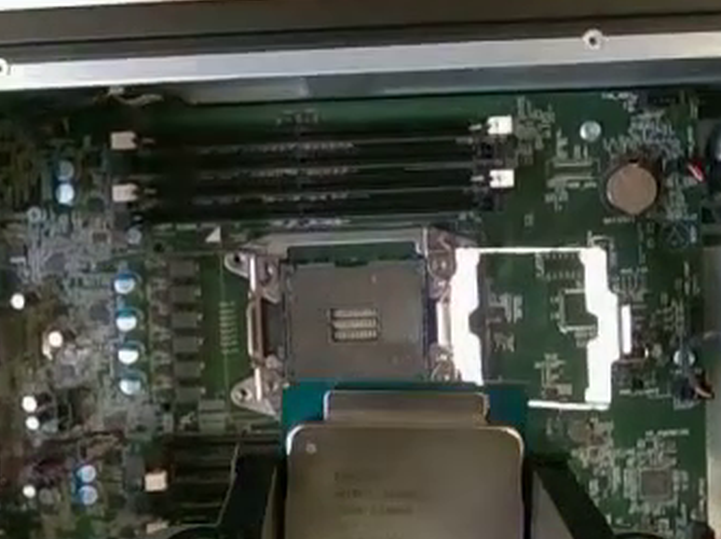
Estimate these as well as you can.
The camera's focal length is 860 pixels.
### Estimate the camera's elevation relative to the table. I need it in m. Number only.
0.201

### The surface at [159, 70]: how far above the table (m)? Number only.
0.000

